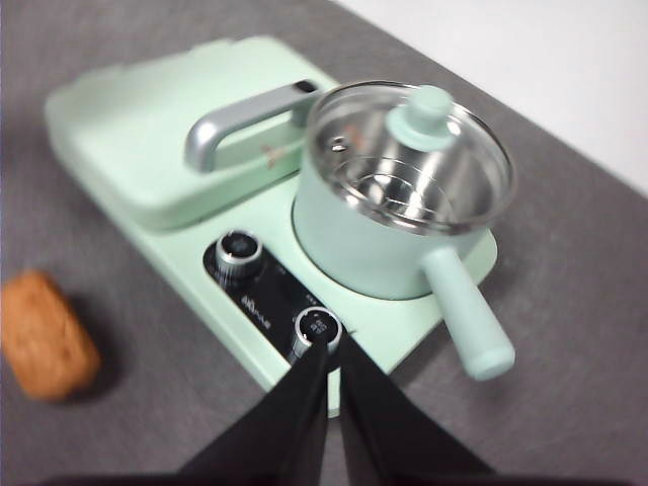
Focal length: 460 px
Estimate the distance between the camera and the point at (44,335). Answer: ~29.4 cm
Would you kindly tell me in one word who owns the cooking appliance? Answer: Unknown
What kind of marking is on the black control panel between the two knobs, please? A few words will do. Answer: Small white lettering
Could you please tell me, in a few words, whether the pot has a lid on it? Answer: Yes, it does.
